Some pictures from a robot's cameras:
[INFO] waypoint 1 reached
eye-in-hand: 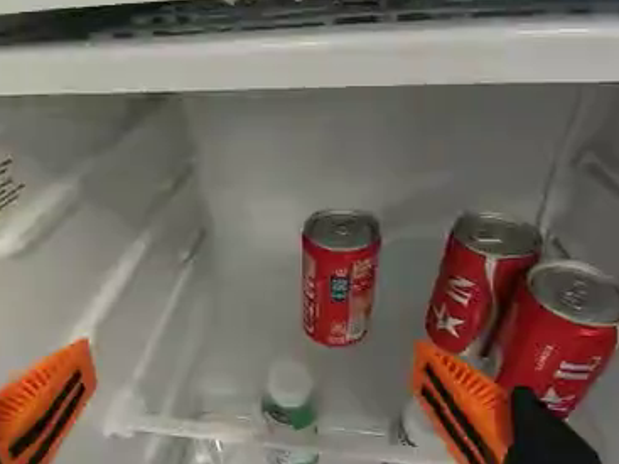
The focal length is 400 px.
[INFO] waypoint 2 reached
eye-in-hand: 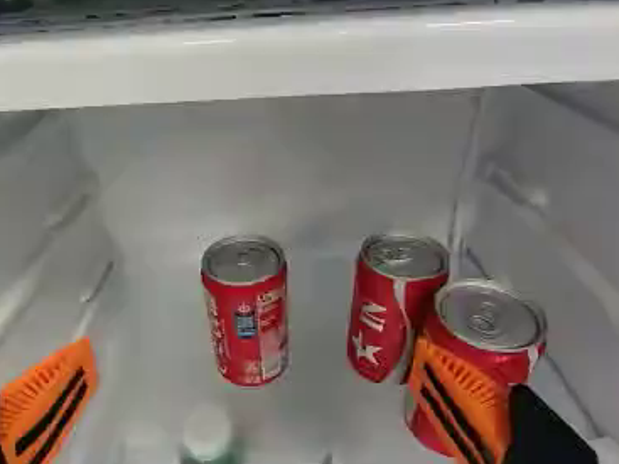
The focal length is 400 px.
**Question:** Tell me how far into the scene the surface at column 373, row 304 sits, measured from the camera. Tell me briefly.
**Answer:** I'd say 266 mm.

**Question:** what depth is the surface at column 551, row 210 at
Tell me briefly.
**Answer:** Looks like 329 mm.

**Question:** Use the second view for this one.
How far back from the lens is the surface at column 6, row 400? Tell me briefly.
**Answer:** The camera is 114 mm from the surface at column 6, row 400.

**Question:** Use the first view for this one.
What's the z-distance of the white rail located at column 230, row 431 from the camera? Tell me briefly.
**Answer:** Somewhere near 272 mm.

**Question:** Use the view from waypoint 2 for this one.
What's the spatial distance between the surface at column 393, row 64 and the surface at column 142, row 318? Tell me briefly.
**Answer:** They're about 430 mm apart.

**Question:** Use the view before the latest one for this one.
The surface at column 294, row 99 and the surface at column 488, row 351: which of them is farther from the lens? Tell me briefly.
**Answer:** It would be the surface at column 294, row 99.

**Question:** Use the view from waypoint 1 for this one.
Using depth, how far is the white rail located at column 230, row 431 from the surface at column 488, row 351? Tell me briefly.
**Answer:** 198 mm

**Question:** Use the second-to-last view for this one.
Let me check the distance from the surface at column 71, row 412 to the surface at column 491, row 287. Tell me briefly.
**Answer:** Best guess: 259 mm.

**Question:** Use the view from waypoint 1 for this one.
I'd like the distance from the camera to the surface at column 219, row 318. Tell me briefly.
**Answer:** 501 mm.

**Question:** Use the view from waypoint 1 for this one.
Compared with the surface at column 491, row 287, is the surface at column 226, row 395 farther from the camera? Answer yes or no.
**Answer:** yes

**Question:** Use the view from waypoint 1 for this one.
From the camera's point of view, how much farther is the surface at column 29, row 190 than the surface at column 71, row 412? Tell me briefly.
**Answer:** Depth difference is 55 mm.

